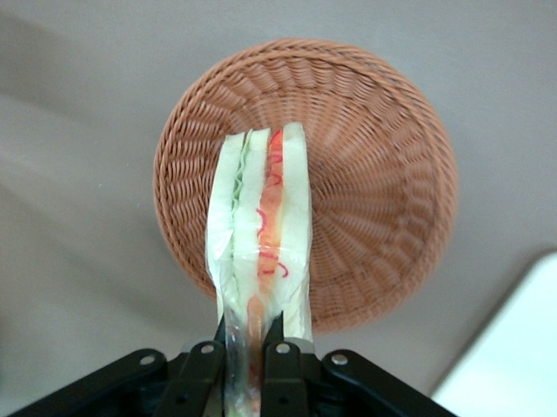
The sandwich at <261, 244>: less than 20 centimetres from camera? yes
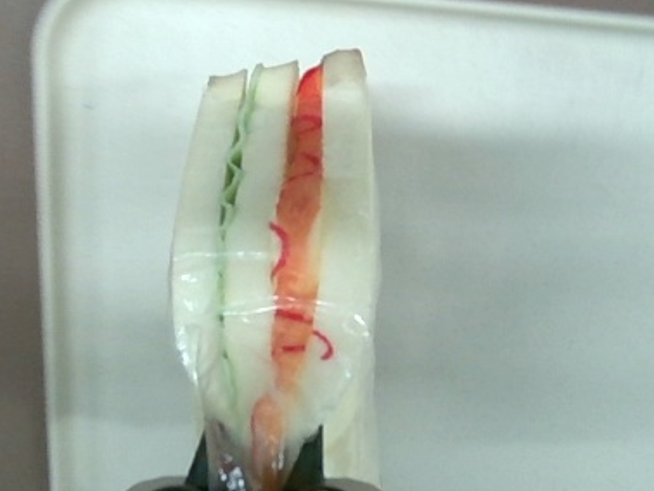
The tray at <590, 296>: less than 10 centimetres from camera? no
